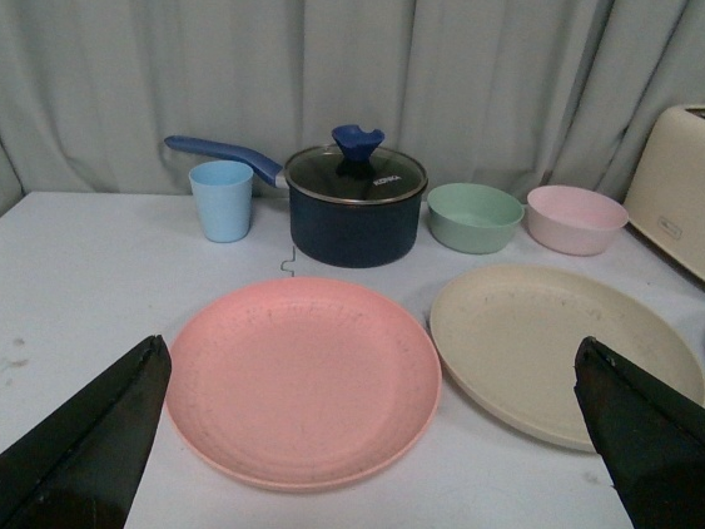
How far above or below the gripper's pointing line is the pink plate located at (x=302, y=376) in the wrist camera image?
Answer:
down 25.3cm
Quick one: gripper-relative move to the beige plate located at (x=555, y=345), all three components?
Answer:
right 21.3cm; down 25.0cm; forward 27.1cm
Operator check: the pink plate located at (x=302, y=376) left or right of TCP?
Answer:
left
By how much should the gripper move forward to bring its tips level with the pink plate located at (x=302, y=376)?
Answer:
23.6cm
